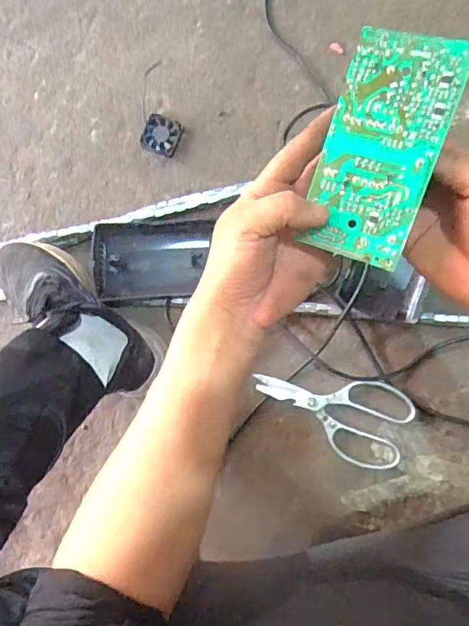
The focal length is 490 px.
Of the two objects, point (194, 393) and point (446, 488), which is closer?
point (194, 393)

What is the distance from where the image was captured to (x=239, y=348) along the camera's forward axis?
346 mm

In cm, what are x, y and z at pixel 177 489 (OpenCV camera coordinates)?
(-3.8, 11.7, 32.8)

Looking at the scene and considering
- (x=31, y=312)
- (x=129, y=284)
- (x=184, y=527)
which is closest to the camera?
(x=184, y=527)

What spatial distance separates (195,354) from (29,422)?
0.655 ft

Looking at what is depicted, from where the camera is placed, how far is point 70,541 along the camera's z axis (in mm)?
329

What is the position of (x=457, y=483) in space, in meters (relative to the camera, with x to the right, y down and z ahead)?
(0.276, 0.210, 0.610)

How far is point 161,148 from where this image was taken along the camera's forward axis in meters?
0.69

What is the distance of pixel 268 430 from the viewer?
638 millimetres

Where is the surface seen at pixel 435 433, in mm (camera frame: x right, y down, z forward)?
(253, 151, 620)

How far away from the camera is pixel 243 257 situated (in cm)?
31.4

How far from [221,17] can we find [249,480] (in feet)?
2.10

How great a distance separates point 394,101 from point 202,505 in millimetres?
291

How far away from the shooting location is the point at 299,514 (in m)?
0.62

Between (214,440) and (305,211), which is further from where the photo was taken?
(214,440)

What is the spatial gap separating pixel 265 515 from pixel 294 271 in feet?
1.29

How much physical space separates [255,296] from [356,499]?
0.39 metres

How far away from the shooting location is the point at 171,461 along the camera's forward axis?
0.33m

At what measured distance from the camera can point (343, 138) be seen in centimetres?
31.6

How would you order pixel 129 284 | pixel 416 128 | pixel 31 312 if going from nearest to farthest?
pixel 416 128 < pixel 31 312 < pixel 129 284

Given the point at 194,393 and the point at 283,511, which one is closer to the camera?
the point at 194,393

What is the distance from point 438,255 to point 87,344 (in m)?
0.38

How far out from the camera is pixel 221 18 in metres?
0.70
